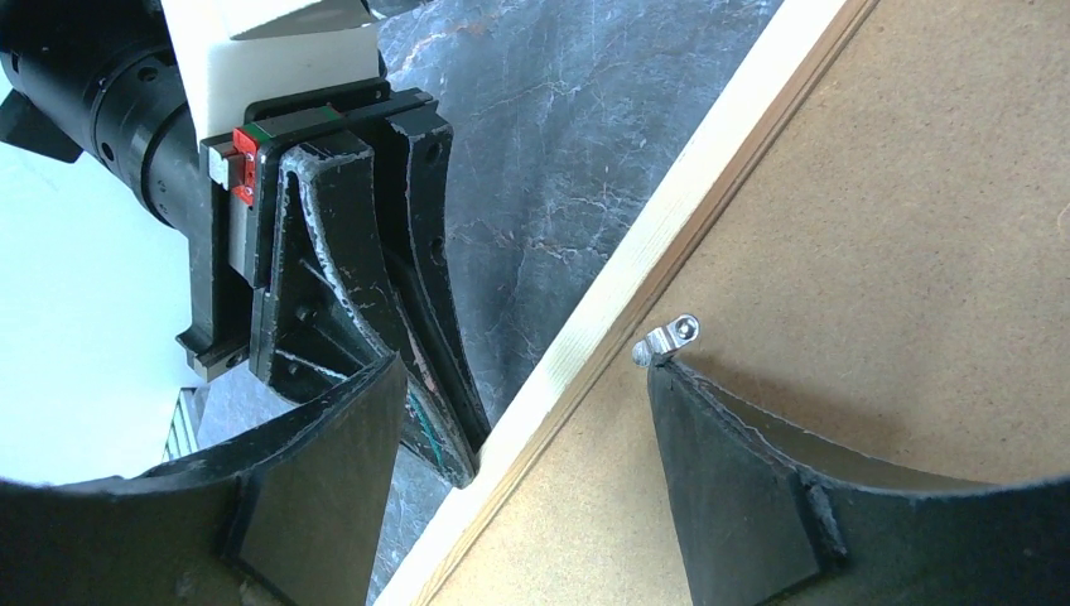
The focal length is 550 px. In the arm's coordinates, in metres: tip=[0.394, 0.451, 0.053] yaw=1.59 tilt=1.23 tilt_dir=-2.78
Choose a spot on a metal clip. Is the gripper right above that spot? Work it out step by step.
Metal clip: pixel (663, 341)
Spot straight below the gripper: (585, 371)
Error right in the image: about 0.024 m
Error up in the image: about 0.008 m
Image right, in the arm's axes = (cos(yaw), sin(yaw)) = (cos(1.59), sin(1.59)) = (-0.019, 1.000)
Image up, in the arm's axes = (-sin(yaw), cos(yaw)) = (-1.000, -0.019)
Move = error right * image right + error up * image up = 0.024 * (-0.019, 1.000) + 0.008 * (-1.000, -0.019) = (-0.008, 0.024) m
Goal = tip + move = (0.394, 0.451) + (-0.008, 0.024) = (0.386, 0.475) m
Distance to move = sqrt((-0.008)^2 + 0.024^2) = 0.025 m
Lined up (within 0.02 m)? 0.025 >= 0.02, so no
